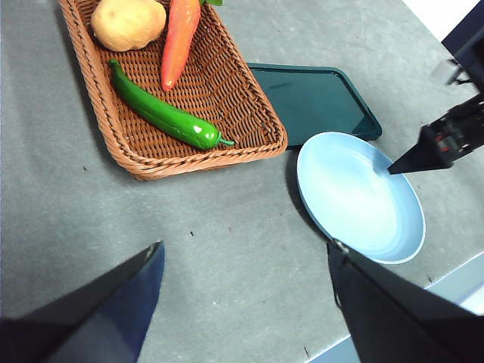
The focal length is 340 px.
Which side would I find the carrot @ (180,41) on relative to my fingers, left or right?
For the carrot @ (180,41), it's left.
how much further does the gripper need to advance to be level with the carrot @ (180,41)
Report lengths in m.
That'd be 0.334 m.
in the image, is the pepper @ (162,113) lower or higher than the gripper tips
The pepper @ (162,113) is higher in the image.
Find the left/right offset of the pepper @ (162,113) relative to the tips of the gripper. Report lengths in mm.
Roughly 91 mm to the left.
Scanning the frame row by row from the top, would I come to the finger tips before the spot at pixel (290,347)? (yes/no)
Yes.
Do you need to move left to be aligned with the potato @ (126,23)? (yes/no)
yes
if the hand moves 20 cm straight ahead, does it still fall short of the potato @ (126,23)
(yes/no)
yes
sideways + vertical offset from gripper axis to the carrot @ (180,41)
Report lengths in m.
It's 0.081 m to the left and 0.084 m up in the gripper's frame.
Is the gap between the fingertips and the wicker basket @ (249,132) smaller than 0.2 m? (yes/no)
no
